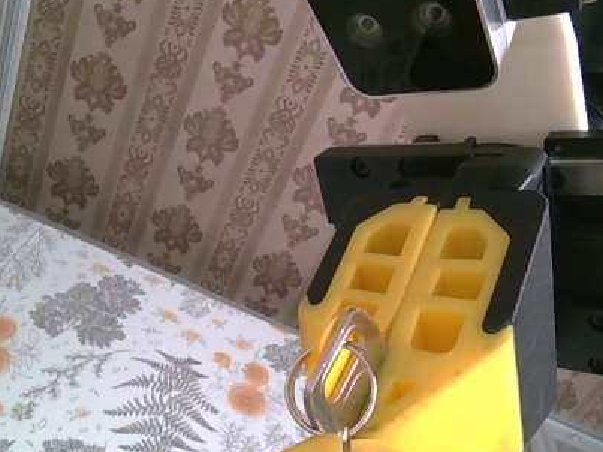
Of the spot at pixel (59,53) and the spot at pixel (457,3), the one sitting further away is the spot at pixel (59,53).
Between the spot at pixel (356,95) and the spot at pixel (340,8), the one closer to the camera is the spot at pixel (340,8).
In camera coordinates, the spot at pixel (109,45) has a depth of 67.5 centimeters.
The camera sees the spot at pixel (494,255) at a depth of 12.5 centimeters.
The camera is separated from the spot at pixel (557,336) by 16.2 centimeters.
